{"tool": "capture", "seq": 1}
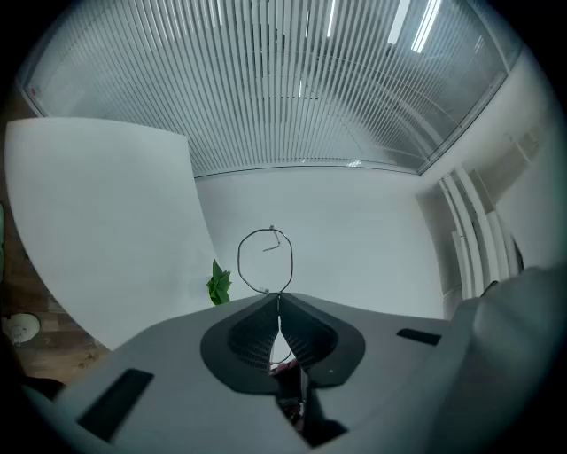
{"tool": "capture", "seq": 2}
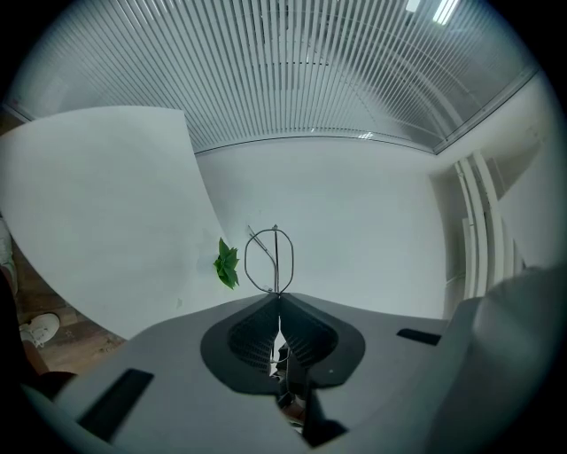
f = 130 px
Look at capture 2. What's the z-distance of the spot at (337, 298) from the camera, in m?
approximately 0.762 m
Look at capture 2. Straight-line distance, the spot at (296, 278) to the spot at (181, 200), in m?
approximately 0.679 m
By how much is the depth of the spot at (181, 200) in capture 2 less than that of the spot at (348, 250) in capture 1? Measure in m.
0.378 m
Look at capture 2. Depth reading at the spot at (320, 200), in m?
approximately 0.693 m
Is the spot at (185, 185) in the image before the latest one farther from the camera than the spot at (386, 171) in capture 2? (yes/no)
no
